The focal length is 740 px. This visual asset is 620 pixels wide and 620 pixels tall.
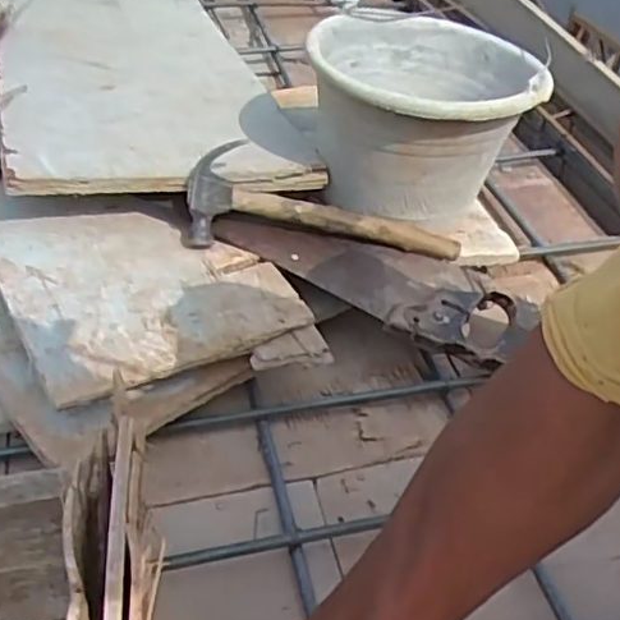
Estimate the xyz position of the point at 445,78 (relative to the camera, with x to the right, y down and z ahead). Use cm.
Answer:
(15.4, -26.4, 84.2)

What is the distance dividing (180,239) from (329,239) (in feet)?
0.461

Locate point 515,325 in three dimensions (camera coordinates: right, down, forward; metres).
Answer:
(0.198, 0.015, 0.716)

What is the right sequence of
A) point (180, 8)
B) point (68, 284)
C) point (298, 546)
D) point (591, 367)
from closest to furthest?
point (591, 367), point (298, 546), point (68, 284), point (180, 8)

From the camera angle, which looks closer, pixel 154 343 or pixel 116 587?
pixel 116 587

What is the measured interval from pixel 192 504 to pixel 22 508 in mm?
159

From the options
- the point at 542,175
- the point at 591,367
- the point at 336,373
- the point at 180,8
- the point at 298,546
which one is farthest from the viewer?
the point at 180,8

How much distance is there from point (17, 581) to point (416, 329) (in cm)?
37.6

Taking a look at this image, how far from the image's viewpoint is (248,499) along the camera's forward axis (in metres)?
0.593

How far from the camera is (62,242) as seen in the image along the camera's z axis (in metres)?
0.666

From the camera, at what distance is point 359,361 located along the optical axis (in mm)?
713

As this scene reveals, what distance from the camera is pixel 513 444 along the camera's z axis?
30.7 cm

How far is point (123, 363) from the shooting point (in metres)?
0.556

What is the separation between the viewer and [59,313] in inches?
23.09

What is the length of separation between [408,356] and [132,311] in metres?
0.271

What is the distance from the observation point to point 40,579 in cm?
51.3

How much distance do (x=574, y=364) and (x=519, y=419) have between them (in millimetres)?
33

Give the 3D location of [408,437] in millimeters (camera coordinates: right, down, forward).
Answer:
(86, 112, 650)

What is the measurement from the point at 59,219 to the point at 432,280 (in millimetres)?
362

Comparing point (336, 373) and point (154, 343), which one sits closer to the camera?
point (154, 343)

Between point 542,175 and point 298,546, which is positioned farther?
point 542,175

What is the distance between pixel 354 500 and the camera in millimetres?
602

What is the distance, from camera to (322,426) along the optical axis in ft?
2.131
